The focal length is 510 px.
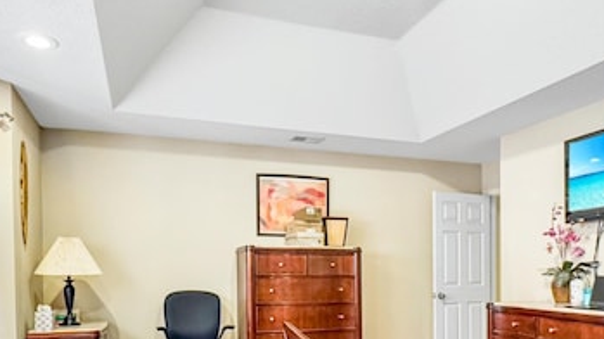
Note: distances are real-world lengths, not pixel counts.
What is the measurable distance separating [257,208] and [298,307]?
1.04m

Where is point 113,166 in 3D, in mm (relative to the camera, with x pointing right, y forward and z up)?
(-1638, 4576, 18)

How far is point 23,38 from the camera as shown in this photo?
2.72 m

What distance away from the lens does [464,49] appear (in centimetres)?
364

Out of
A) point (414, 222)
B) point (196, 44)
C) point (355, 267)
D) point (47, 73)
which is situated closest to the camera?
point (47, 73)

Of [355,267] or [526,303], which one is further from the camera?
[355,267]

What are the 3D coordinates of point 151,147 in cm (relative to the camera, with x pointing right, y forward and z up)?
(-134, 470, 19)

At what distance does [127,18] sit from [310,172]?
8.91ft

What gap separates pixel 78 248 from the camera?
394 centimetres

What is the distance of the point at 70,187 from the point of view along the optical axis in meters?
4.46

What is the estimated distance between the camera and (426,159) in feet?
18.4

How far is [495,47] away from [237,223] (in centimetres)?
273

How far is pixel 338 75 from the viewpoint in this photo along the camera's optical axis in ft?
13.8

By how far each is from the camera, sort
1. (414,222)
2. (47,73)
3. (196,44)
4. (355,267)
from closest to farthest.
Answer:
(47,73), (196,44), (355,267), (414,222)

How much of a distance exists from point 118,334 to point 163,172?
1.44 meters

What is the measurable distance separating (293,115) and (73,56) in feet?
5.79

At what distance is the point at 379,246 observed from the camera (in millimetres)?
5324

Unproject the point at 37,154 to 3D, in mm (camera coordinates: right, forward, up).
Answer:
(-2150, 4305, 116)

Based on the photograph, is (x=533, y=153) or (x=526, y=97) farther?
(x=533, y=153)

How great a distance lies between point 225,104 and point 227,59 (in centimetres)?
35

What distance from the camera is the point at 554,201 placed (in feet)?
13.0

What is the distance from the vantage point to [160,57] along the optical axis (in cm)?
376

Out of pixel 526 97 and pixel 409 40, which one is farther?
pixel 409 40
